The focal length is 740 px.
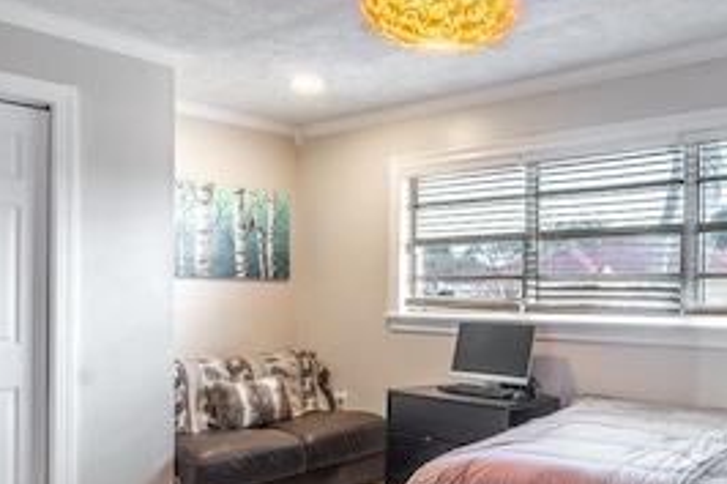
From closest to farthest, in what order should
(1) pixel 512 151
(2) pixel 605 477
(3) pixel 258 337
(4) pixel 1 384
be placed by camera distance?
(2) pixel 605 477
(4) pixel 1 384
(1) pixel 512 151
(3) pixel 258 337

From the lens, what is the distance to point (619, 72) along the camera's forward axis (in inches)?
151

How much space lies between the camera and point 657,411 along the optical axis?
127 inches

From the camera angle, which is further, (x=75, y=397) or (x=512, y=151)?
(x=512, y=151)

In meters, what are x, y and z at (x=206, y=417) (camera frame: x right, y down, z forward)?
(-0.86, 1.01, 4.35)

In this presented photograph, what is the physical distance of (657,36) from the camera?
3411 mm

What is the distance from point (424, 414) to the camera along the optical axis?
3.92 metres

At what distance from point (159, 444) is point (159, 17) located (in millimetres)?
2044

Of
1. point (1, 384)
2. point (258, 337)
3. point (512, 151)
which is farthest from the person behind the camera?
point (258, 337)

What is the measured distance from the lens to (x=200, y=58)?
13.2 ft

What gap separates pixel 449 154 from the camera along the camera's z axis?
4.64 metres

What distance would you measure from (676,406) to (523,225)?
1.40 metres

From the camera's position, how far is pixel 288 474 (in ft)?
13.3

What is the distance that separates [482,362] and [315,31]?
76.1 inches

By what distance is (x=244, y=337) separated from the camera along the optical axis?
5.11 meters

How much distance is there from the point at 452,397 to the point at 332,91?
1964mm

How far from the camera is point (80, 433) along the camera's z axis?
361 cm

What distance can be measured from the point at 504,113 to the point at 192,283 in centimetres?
220

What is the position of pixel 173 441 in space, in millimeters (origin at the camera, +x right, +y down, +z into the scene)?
(-951, 1043, 3976)

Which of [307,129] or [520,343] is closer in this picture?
[520,343]

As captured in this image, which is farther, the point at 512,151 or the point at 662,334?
the point at 512,151

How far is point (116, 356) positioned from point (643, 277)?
2.66 meters

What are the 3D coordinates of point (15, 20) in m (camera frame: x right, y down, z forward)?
(-1.44, -0.92, 3.48)
